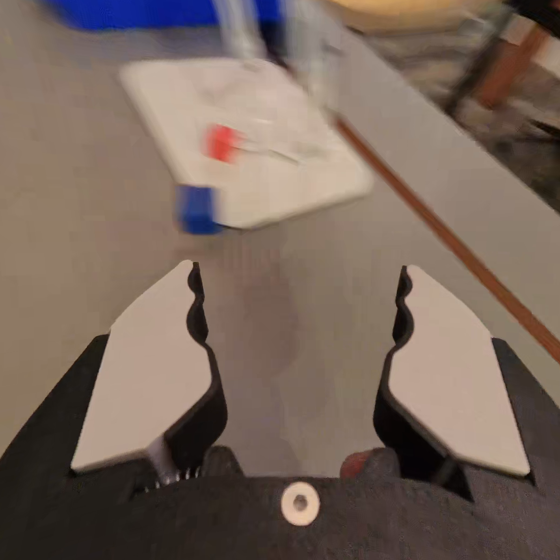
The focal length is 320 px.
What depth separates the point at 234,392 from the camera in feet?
0.62

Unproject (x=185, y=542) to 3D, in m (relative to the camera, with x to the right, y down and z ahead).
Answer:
(-0.013, 0.038, 0.047)

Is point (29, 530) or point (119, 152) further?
point (119, 152)

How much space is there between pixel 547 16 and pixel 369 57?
1168mm

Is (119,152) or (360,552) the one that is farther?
(119,152)

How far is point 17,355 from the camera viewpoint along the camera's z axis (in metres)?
0.18

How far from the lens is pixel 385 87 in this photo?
1.355ft

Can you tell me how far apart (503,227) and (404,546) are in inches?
13.90

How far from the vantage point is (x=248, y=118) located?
30.5 centimetres

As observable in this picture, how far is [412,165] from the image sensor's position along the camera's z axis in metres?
0.34

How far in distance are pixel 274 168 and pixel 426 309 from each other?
0.743 ft

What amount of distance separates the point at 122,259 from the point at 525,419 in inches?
8.88

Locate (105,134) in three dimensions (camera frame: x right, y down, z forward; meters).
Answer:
(-0.144, -0.122, 0.275)

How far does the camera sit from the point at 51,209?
0.754 ft

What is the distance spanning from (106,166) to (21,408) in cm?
17.8

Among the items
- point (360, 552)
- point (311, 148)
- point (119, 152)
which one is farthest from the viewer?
point (311, 148)

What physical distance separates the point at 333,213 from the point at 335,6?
16.7 centimetres

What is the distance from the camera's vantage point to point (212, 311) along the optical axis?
21.2 centimetres

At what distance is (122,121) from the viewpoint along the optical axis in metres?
0.29

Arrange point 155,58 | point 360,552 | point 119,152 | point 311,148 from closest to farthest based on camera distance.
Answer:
point 360,552 → point 119,152 → point 311,148 → point 155,58

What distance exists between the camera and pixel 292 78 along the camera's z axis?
382mm

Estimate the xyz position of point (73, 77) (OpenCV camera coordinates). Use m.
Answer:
(-0.188, -0.187, 0.305)
